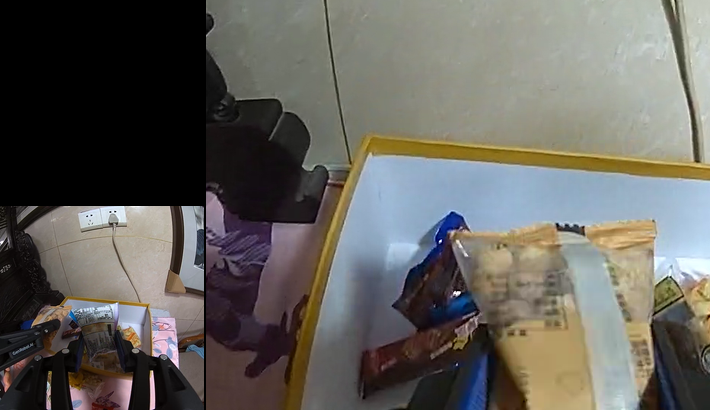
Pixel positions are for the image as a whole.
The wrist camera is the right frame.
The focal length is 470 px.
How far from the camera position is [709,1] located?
317 mm

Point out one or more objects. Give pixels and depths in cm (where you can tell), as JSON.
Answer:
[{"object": "blue-and-brown wrapper", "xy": [436, 277], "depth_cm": 32.7}, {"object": "brown chocolate bar wrapper", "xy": [415, 353], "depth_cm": 30.5}, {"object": "crinkly orange-and-clear plastic snack packet", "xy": [560, 341]}]

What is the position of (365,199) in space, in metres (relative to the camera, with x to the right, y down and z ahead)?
(-0.063, -0.004, 0.316)

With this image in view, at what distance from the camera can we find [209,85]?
0.32 metres

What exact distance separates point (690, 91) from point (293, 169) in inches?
14.04

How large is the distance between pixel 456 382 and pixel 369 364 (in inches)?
9.54

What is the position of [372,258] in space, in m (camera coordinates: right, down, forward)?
(-0.064, 0.039, 0.345)

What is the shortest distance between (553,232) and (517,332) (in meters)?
0.04

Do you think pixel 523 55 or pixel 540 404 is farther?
pixel 523 55

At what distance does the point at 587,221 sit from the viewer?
354 mm

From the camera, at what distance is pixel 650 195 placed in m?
0.32

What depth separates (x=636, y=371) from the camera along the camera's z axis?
0.09 m

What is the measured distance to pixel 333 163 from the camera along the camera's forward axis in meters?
0.48

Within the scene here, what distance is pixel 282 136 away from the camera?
359mm

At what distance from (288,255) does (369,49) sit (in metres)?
0.19

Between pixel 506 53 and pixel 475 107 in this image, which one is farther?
pixel 475 107

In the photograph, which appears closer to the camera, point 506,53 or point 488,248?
point 488,248

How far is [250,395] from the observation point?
0.31 metres
